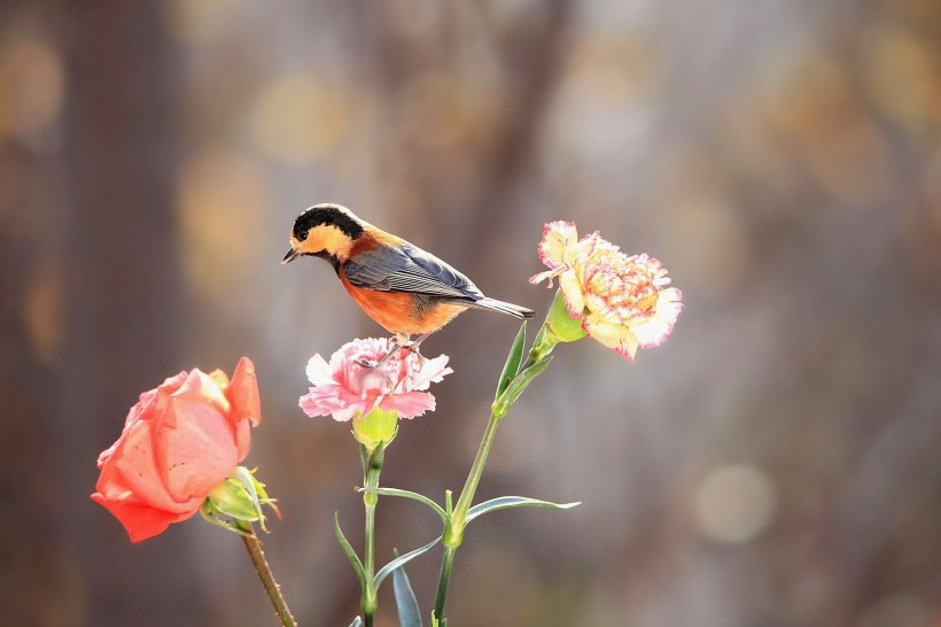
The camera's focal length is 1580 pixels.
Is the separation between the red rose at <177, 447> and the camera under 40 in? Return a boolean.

True

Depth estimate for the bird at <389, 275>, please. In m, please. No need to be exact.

0.82

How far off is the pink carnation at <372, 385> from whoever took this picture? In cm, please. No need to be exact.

73

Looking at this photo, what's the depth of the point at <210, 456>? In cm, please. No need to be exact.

71

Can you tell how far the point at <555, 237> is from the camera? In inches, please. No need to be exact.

30

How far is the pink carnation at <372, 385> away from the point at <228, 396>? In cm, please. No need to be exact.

7

